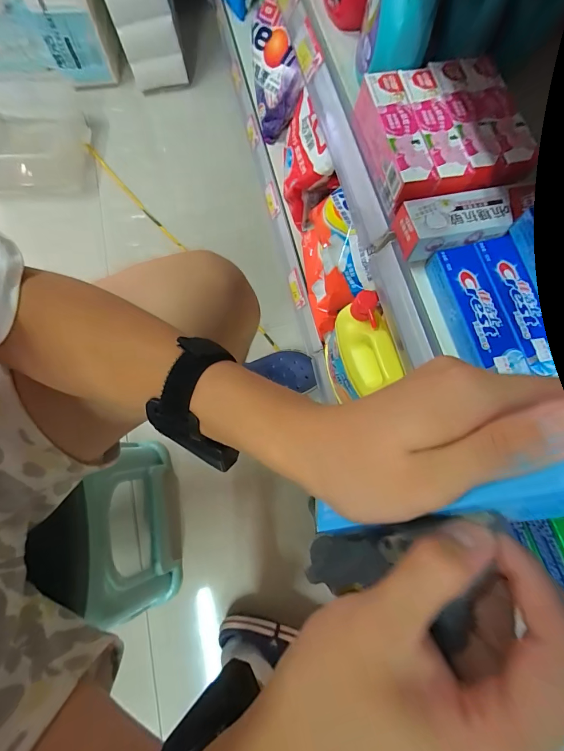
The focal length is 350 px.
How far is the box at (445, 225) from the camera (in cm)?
35.1
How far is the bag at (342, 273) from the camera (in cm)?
64.6
